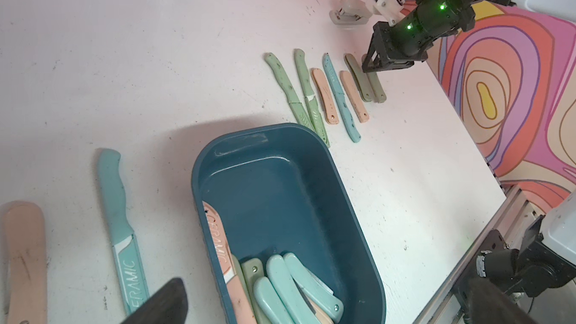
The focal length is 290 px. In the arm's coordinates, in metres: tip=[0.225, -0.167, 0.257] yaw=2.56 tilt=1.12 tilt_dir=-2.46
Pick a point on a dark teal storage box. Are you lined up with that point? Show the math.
Dark teal storage box: at (281, 192)
Going straight down, the gripper lands at: (190, 314)
Error right in the image ~ 0.077 m
Error up in the image ~ 0.126 m
Image right, in the arm's axes = (cos(yaw), sin(yaw)) = (cos(2.56), sin(2.56)) = (-0.836, 0.549)
Image up, in the arm's axes = (-sin(yaw), cos(yaw)) = (-0.549, -0.836)
Move = error right * image right + error up * image up = 0.077 * (-0.836, 0.549) + 0.126 * (-0.549, -0.836) = (-0.134, -0.063) m
Target = tip + move = (0.225, -0.167) + (-0.134, -0.063) = (0.091, -0.230) m
Length of the move = sqrt((-0.134)**2 + (-0.063)**2) = 0.148 m
Lined up (within 0.02 m)? 0.148 >= 0.02, so no
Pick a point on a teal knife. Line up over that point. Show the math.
Teal knife: at (121, 227)
Going straight down, the gripper lands at: (190, 314)
Error right in the image ~ -0.076 m
Error up in the image ~ 0.063 m
Image right, in the arm's axes = (cos(yaw), sin(yaw)) = (cos(2.56), sin(2.56)) = (-0.836, 0.549)
Image up, in the arm's axes = (-sin(yaw), cos(yaw)) = (-0.549, -0.836)
Move = error right * image right + error up * image up = -0.076 * (-0.836, 0.549) + 0.063 * (-0.549, -0.836) = (0.029, -0.094) m
Target = tip + move = (0.225, -0.167) + (0.029, -0.094) = (0.254, -0.261) m
Length of the move = sqrt(0.029**2 + (-0.094)**2) = 0.098 m
Already lined up (within 0.02 m)? 0.098 >= 0.02, so no
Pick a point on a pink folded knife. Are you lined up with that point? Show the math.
Pink folded knife: at (24, 270)
Going straight down, the gripper lands at: (190, 314)
Error right in the image ~ -0.130 m
Error up in the image ~ 0.026 m
Image right, in the arm's axes = (cos(yaw), sin(yaw)) = (cos(2.56), sin(2.56)) = (-0.836, 0.549)
Image up, in the arm's axes = (-sin(yaw), cos(yaw)) = (-0.549, -0.836)
Move = error right * image right + error up * image up = -0.130 * (-0.836, 0.549) + 0.026 * (-0.549, -0.836) = (0.094, -0.093) m
Target = tip + move = (0.225, -0.167) + (0.094, -0.093) = (0.319, -0.260) m
Length of the move = sqrt(0.094**2 + (-0.093)**2) = 0.132 m
Lined up (within 0.02 m)? 0.132 >= 0.02, so no
